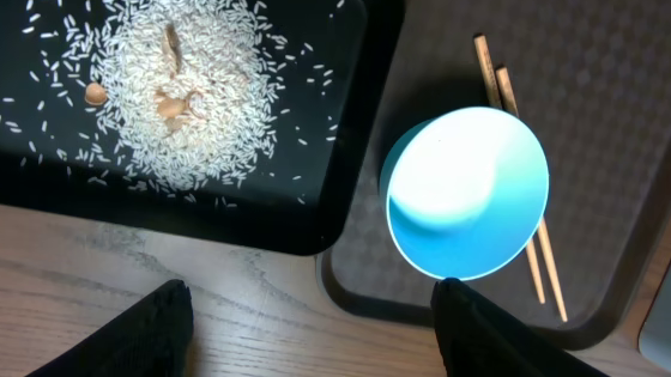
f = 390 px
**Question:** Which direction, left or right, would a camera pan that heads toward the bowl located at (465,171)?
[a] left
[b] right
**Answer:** [b] right

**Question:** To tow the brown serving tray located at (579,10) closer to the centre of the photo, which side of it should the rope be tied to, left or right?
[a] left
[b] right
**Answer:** [a] left

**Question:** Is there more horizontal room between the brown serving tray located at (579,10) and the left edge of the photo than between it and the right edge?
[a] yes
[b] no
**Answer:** [a] yes

